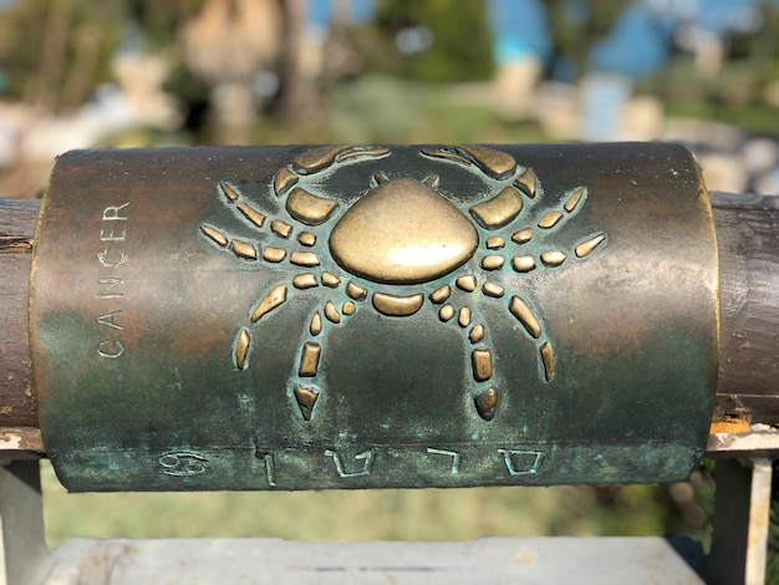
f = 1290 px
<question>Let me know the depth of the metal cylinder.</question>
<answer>56.1 cm</answer>
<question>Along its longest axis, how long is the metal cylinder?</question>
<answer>30.0 cm</answer>
